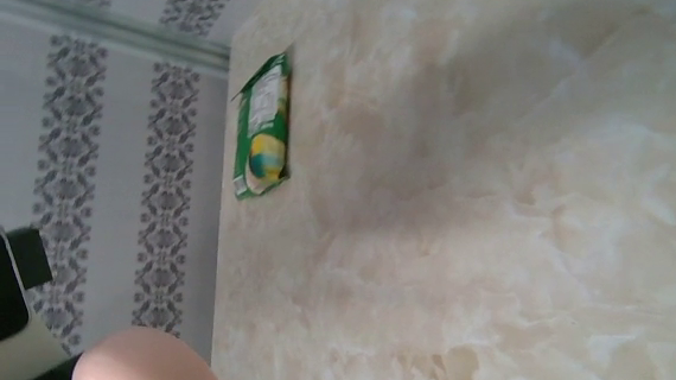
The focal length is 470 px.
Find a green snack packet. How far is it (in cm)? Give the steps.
Position in the image: (262, 169)
Opposite edges: (261, 194), (262, 66)
Span in pixels = √((262 − 261)² + (194 − 66)²) = 128 px
Physical span ≈ 14.7 cm
Distance = focal length × physical span ÷ span in pixels = 470 × 14.7 ÷ 128 = 54.0 cm
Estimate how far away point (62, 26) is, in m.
0.65
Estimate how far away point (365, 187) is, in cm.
37.9
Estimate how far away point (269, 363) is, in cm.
51.1
